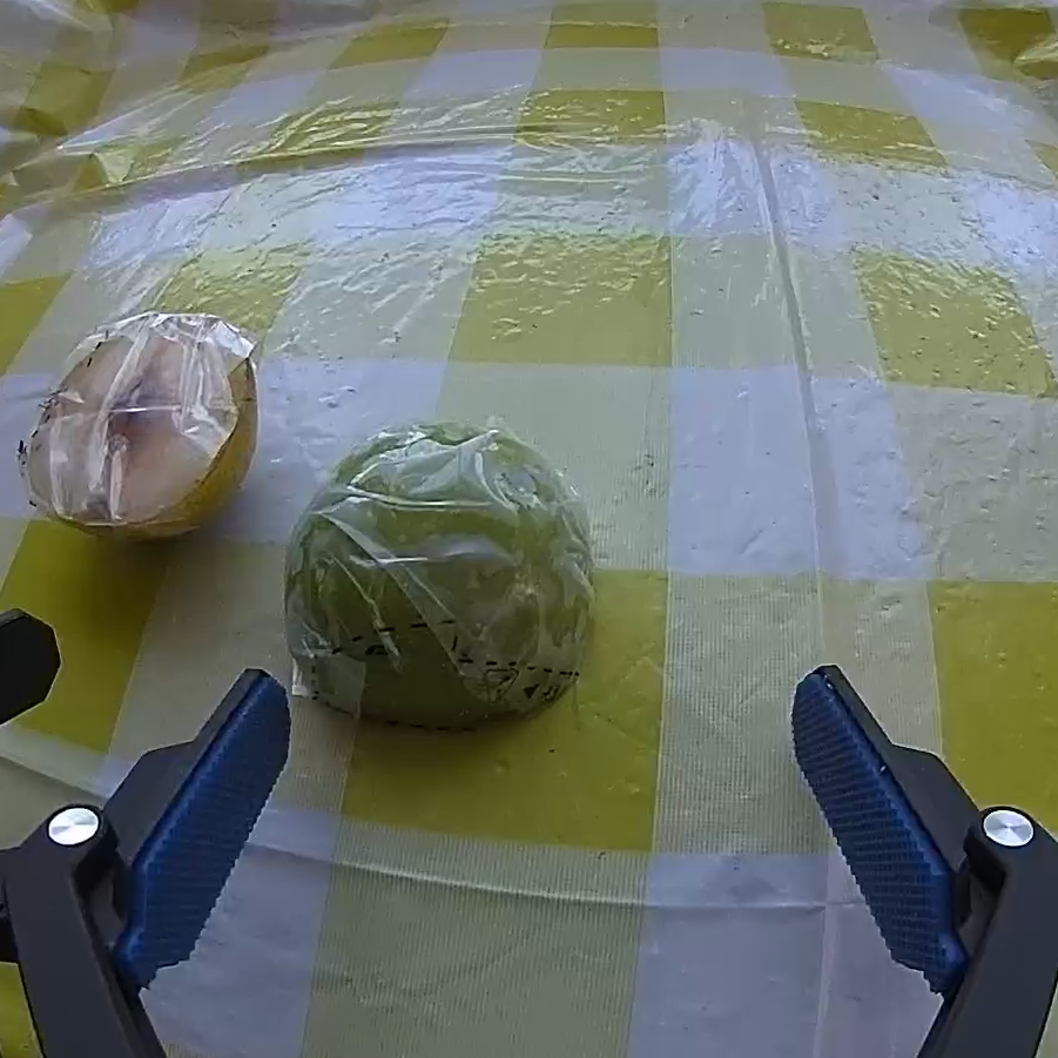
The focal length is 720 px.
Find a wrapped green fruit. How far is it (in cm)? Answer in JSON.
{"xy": [439, 573], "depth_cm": 11.3}
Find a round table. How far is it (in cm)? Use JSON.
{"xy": [770, 439], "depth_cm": 15.8}
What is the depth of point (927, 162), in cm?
22.7
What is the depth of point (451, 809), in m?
0.119
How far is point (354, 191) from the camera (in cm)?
23.5
